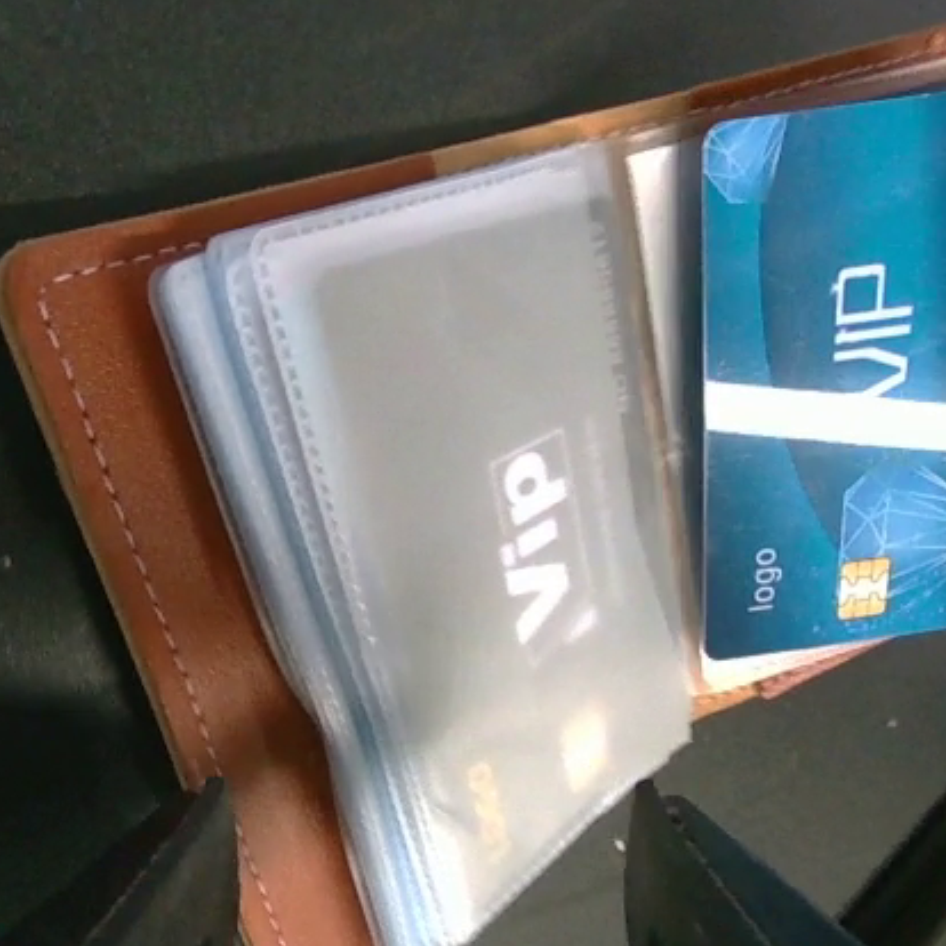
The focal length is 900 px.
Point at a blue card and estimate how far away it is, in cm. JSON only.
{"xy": [890, 241], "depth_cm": 12.4}
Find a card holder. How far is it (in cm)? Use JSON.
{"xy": [71, 302], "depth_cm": 8.2}
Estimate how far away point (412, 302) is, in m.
0.098
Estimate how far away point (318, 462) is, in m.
0.093
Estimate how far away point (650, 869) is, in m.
0.087
